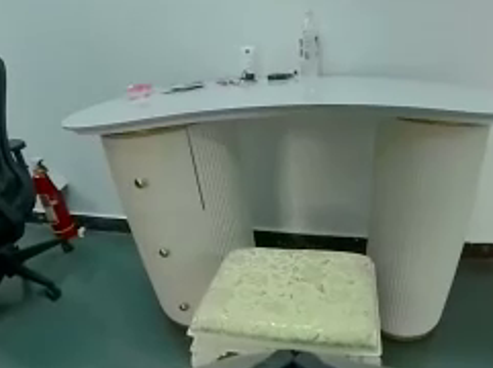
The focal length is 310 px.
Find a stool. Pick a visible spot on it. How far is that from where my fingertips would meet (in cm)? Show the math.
Where the fingertips would meet: at (275, 349), depth ≈ 10.7 cm
Stool: at (291, 295), depth ≈ 57.1 cm
Forward = object depth - fingertip depth = 57.1 - 10.7 = 46.4 cm
Right of the fingertips ≈ 0.2 cm
Down from the fingertips ≈ 11.9 cm
Straight-line distance = √(forward² + right² + down²) = √(46.4² + 0.2² + 11.9²) = 47.9 cm
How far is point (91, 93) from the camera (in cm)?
115.8
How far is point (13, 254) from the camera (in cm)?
111.0
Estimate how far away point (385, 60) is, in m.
0.93
